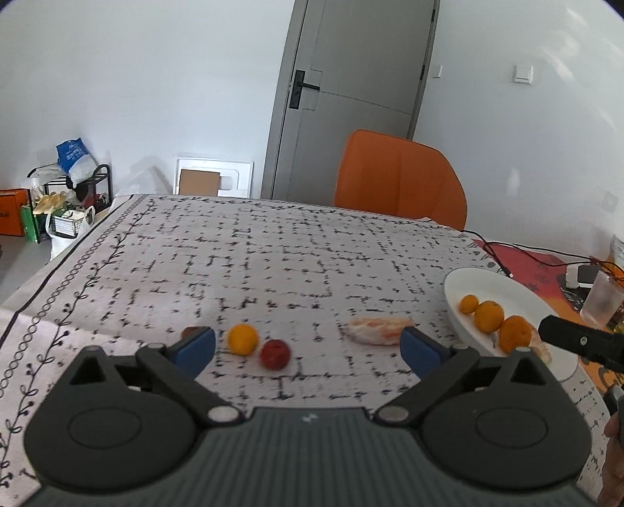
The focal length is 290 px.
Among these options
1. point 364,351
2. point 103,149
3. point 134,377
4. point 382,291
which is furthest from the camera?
point 103,149

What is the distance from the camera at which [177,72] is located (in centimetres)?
126.4

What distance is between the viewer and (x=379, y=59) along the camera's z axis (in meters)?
1.383

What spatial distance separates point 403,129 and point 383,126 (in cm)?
13.6

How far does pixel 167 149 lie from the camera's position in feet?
4.876

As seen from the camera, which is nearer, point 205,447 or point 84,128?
point 205,447

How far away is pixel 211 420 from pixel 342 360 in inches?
7.54

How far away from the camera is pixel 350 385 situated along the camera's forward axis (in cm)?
21.3

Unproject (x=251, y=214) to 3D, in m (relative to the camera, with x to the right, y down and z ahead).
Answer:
(-0.095, -0.075, 0.462)

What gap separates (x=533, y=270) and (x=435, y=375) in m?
0.666

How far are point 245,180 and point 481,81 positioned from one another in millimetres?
1406

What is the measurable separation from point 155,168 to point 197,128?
36.3cm

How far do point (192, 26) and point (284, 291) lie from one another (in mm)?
1703

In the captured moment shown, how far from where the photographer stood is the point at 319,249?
391 mm

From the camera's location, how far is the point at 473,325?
11.54 inches

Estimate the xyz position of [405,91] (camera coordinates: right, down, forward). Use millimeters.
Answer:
(589, -1046, 1503)

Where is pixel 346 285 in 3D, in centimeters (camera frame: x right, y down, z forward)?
(4.1, 2.8, 32.7)

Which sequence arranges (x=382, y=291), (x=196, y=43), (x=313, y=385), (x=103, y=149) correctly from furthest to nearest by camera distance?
(x=103, y=149)
(x=196, y=43)
(x=382, y=291)
(x=313, y=385)

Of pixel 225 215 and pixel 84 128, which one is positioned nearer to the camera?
pixel 225 215

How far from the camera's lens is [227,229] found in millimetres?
398

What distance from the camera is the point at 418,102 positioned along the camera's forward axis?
1535 mm

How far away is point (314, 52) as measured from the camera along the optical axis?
132.2 cm

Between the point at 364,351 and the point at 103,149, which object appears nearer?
the point at 364,351
